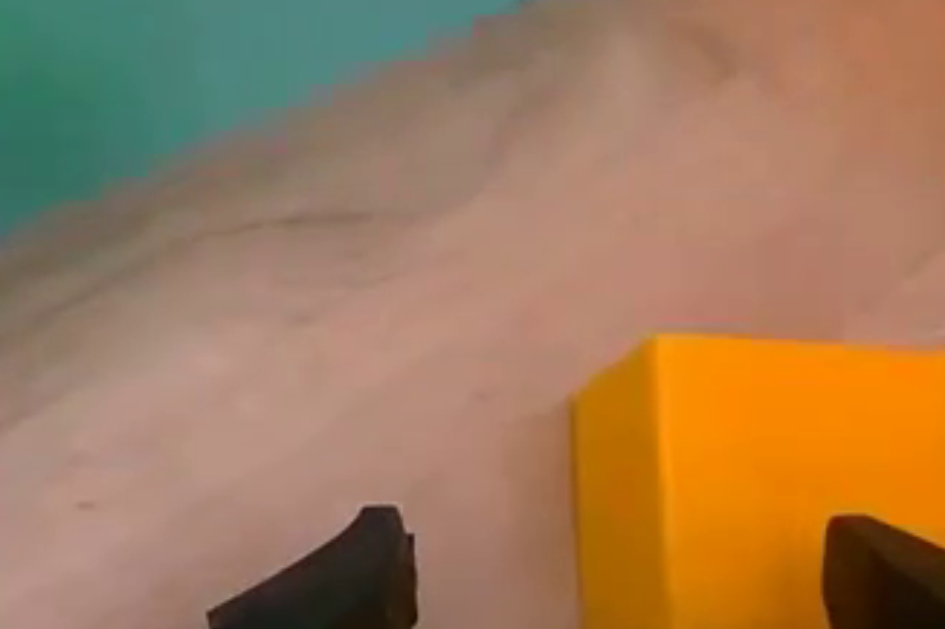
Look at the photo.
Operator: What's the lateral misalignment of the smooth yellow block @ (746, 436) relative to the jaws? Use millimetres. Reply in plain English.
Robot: Laterally, the smooth yellow block @ (746, 436) lies away from the gripper tips by 17 millimetres to the right.
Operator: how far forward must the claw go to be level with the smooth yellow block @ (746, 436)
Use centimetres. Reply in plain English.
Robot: In the pointing direction, the distance still to close between the jaws and the smooth yellow block @ (746, 436) is 1 centimetre.
